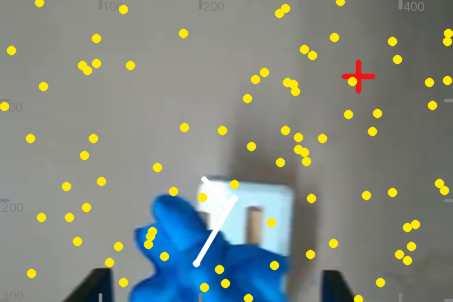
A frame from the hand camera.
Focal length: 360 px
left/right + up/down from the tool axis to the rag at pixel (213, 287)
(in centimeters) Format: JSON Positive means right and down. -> {"right_cm": -1.1, "down_cm": 5.1}
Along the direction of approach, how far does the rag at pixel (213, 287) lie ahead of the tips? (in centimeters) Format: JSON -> {"result_cm": 8.8}
